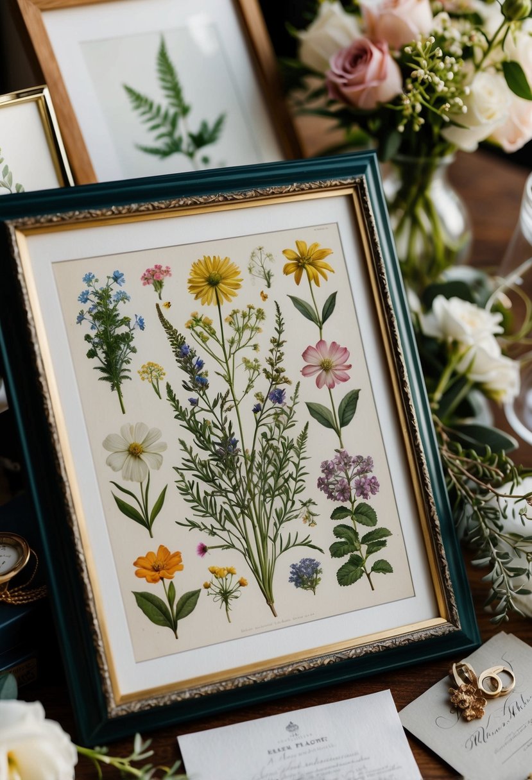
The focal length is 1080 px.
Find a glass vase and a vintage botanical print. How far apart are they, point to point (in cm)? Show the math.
Glass vase: at (425, 217), depth ≈ 85.9 cm
Vintage botanical print: at (232, 436), depth ≈ 62.4 cm
Difference in the image plane ≈ 21.9 cm
Depth difference = 85.9 - 62.4 = 23.5 cm
Straight-line distance = √(difference in the image plane² + depth difference²) = √(21.9² + 23.5²) = 32.1 cm
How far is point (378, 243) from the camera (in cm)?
65.3
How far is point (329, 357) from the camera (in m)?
0.642
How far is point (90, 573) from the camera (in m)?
0.586
